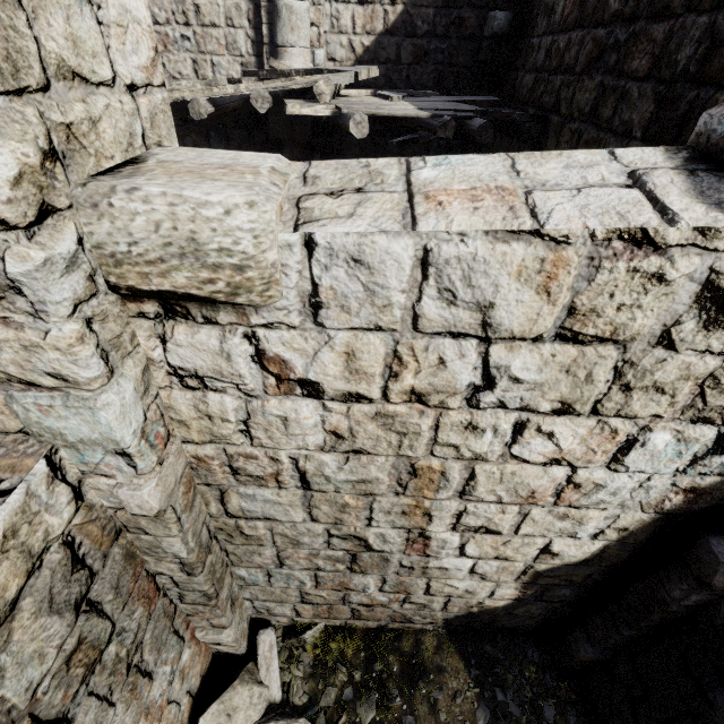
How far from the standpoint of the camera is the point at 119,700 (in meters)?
2.40

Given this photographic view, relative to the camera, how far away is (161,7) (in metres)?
7.84

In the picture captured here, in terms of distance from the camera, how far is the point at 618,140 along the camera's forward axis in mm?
4027

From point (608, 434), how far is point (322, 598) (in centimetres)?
343

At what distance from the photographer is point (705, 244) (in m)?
1.38

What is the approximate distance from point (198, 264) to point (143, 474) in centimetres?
123

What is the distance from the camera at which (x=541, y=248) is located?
4.63 feet

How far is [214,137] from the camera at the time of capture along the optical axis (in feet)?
30.7

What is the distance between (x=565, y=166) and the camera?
1.62 m

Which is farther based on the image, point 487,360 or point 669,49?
point 669,49

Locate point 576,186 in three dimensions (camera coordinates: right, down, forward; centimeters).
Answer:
(90, -74, 151)

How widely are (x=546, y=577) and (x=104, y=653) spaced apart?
3.53 meters

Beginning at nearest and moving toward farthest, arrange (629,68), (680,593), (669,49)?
1. (680,593)
2. (669,49)
3. (629,68)

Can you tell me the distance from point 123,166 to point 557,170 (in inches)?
72.6

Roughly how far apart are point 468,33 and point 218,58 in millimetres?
5660

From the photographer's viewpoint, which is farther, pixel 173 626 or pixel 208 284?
pixel 173 626

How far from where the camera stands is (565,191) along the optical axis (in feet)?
4.90

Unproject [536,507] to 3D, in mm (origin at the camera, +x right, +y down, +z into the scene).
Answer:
(1265, 1053, 2621)

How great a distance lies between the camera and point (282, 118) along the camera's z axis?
8359 mm

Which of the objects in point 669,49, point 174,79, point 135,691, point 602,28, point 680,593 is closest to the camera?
point 135,691

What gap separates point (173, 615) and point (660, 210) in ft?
14.1

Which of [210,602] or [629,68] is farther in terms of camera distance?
[629,68]

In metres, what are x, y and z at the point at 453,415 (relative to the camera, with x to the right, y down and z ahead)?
(0.51, 0.30, 2.04)
